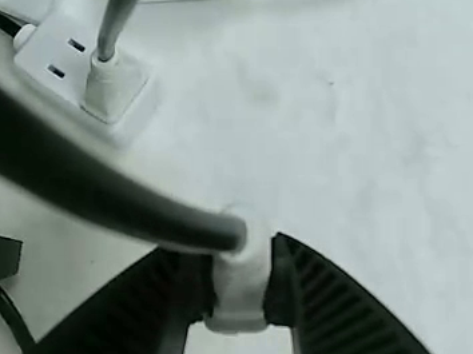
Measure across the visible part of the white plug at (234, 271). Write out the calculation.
True size: about 1.1 cm
Endpoints: (212, 269), (268, 274)
Apparent size = sqrt((268 - 212)^2 + (274 - 269)^2) = 56 px
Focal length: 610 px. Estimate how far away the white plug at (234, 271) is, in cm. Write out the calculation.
Distance = focal length * true size / apparent size = 610 * 1.1 / 56 = 12.0 cm
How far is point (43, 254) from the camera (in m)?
0.221
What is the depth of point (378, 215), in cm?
22.0
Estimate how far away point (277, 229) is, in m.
0.221
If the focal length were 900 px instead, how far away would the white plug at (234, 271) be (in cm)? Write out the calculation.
Distance = focal length * true size / apparent size = 900 * 1.1 / 56 = 17.7 cm
